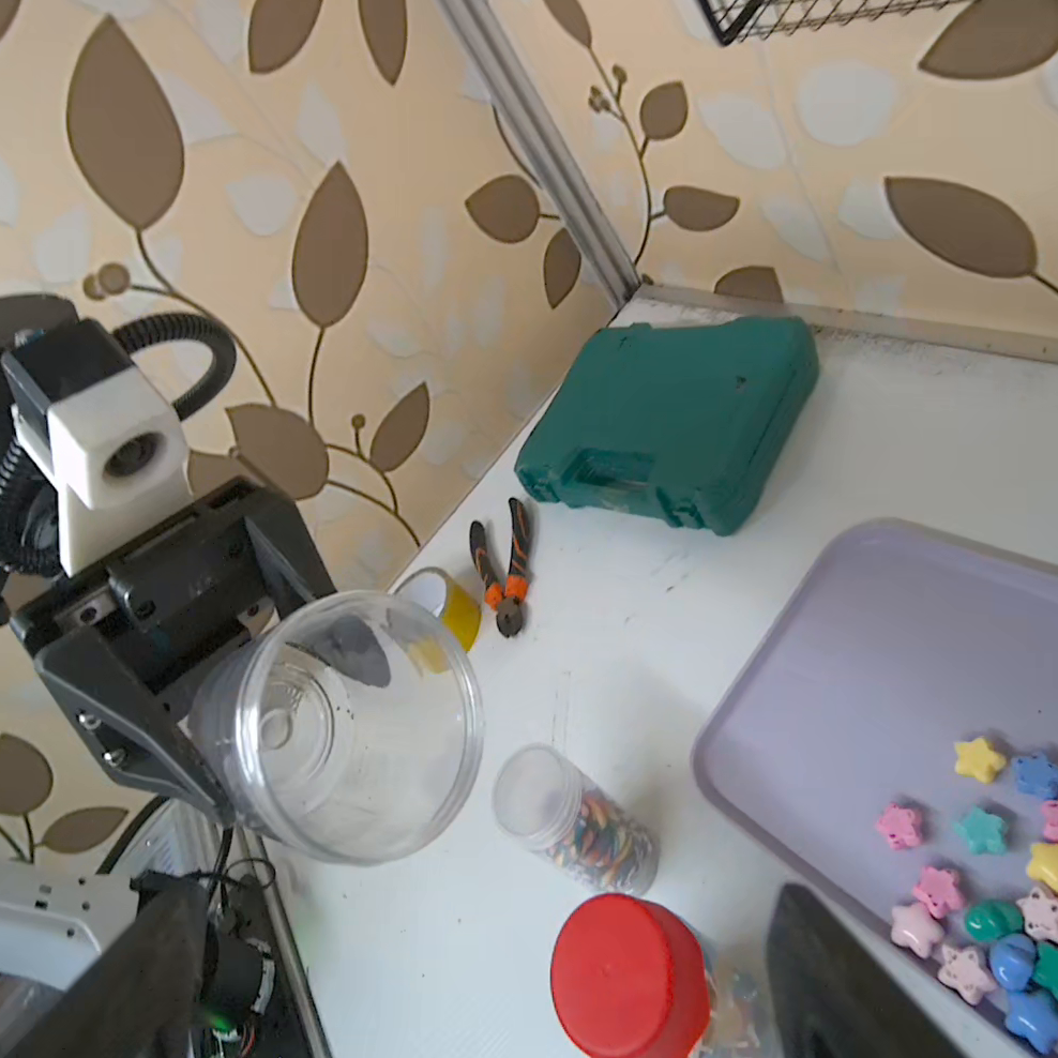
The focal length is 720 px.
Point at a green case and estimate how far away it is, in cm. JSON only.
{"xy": [662, 429], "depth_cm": 63.4}
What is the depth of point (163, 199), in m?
0.686
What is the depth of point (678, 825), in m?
0.489
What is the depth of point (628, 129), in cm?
69.1
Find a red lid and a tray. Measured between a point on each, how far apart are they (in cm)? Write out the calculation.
Red lid: pixel (626, 956), depth ≈ 33.4 cm
Tray: pixel (933, 639), depth ≈ 45.1 cm
Offset across the image ≈ 24.9 cm
Depth offset = 45.1 − 33.4 = 11.7 cm
Distance = √(offset across the image² + depth offset²) = √(24.9² + 11.7²) = 27.5 cm
